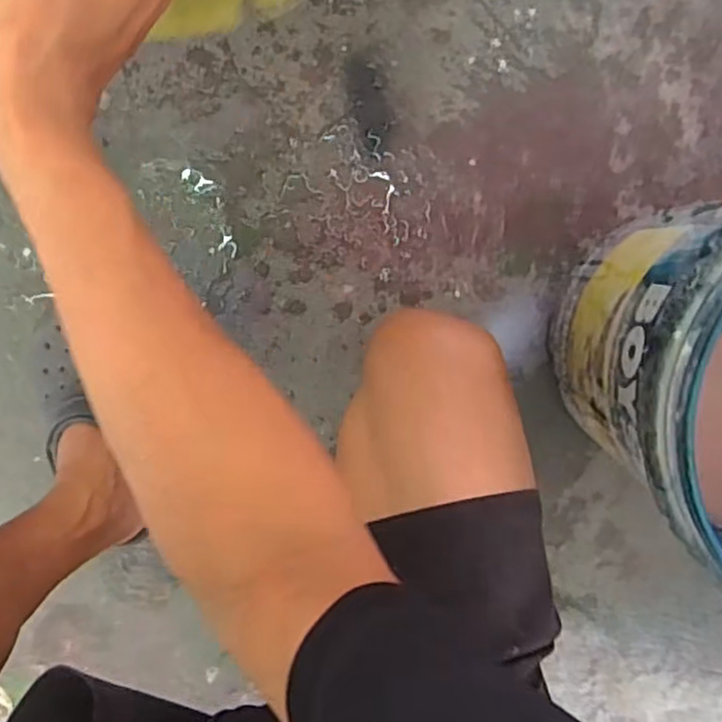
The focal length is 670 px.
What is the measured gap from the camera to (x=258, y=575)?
0.959 ft

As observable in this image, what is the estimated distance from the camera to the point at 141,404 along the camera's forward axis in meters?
0.279

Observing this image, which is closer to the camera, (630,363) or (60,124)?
(60,124)

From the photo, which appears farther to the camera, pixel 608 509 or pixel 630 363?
pixel 608 509

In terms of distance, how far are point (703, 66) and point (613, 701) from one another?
0.704 meters

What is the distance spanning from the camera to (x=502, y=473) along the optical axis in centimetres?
51.6

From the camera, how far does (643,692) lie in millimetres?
848

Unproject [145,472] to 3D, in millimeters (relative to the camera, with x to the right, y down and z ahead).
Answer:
(-96, 48, 289)

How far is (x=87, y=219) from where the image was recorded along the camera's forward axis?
26.3cm

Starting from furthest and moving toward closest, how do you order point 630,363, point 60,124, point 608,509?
point 608,509, point 630,363, point 60,124

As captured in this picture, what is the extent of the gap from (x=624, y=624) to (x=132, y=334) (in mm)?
734

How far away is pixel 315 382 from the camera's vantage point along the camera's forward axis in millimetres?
734

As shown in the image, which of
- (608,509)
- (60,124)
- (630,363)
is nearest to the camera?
(60,124)

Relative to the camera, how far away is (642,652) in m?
0.834

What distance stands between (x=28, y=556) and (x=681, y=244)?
55.7 cm

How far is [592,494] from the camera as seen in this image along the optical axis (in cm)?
78.8

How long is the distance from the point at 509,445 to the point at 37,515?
39.1cm

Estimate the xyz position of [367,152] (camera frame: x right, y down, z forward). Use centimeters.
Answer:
(0.1, -22.1, 69.6)

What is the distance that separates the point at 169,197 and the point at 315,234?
159mm

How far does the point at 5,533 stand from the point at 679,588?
27.61 inches

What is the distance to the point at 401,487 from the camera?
1.673 ft

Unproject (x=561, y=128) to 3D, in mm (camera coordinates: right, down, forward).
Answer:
(200, -243, 711)
